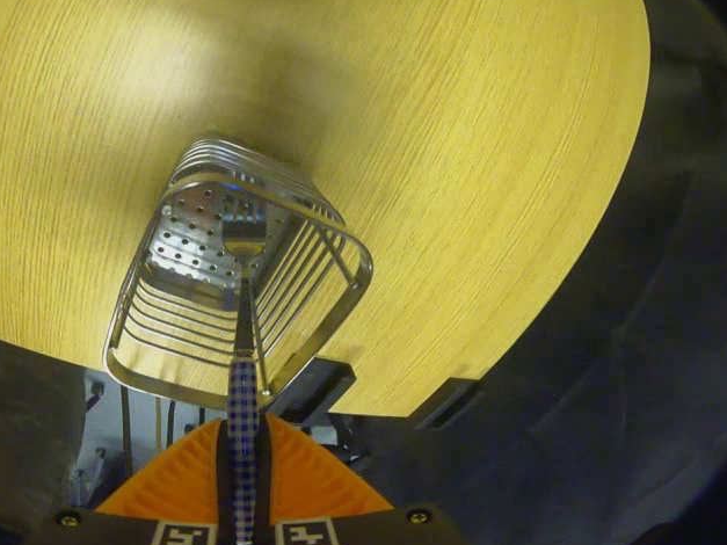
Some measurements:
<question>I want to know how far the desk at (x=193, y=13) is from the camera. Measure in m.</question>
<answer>0.137 m</answer>
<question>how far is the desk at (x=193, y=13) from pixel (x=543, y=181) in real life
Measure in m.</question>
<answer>0.269 m</answer>
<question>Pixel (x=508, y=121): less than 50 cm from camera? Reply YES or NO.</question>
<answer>YES</answer>
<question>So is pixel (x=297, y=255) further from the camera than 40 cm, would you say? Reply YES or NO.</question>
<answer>NO</answer>
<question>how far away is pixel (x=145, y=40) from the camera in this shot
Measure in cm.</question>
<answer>13.6 cm</answer>
